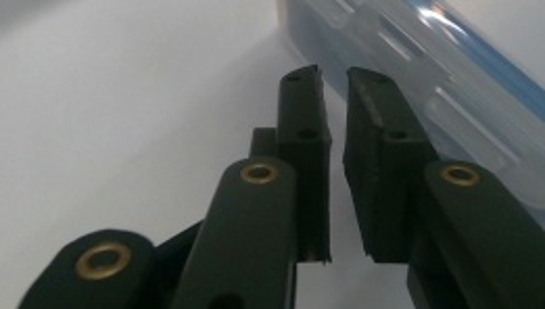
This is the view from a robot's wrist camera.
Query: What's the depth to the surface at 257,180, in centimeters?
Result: ~7.7 centimeters
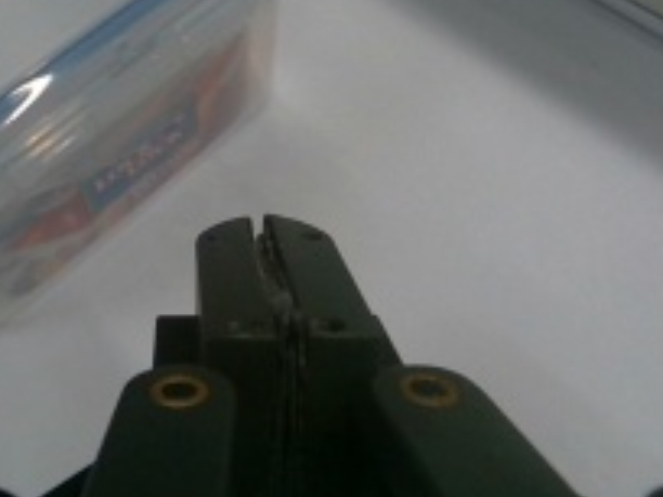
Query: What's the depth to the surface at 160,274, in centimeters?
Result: ~17.5 centimeters
